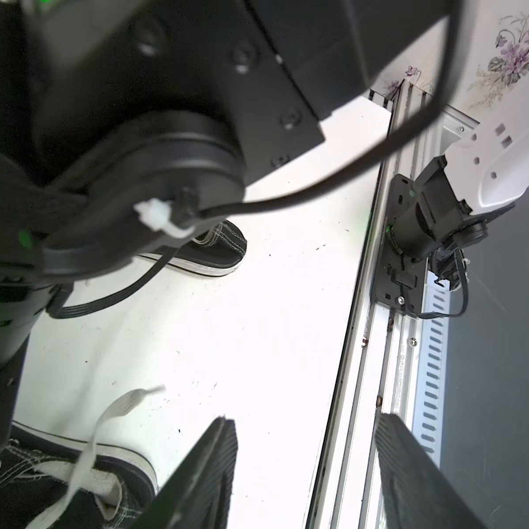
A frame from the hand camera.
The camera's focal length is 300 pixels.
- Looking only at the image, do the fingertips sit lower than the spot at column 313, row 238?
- Yes.
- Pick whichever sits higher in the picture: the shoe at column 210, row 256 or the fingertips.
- In the picture, the shoe at column 210, row 256 appears higher than the fingertips.
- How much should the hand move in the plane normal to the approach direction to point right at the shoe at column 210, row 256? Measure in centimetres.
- Go 9.9 centimetres left and 4.2 centimetres down.
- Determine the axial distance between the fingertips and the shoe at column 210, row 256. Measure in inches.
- 8.0 inches or so.
